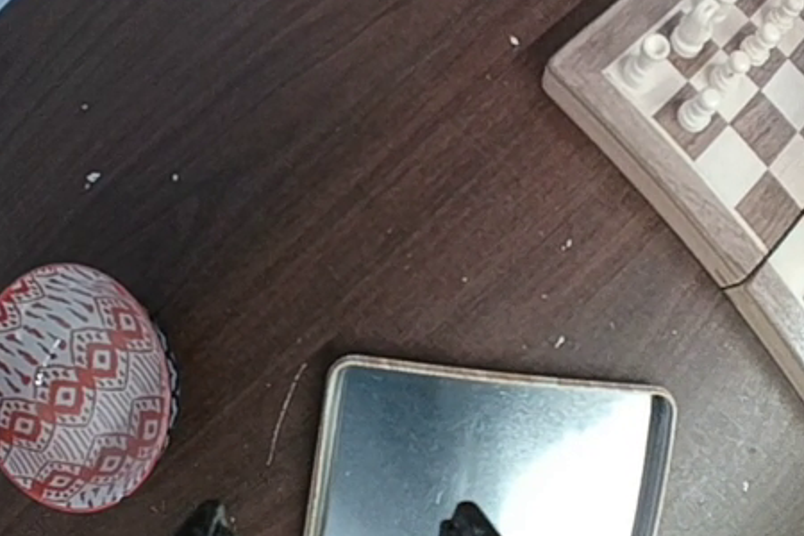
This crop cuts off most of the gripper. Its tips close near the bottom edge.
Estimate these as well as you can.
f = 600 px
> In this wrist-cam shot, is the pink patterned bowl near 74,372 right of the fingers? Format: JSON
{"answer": false}
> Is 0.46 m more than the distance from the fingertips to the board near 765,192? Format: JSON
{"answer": true}
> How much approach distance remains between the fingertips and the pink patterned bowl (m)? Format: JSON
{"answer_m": 0.177}
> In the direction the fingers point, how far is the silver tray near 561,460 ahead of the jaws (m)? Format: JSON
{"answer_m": 0.126}
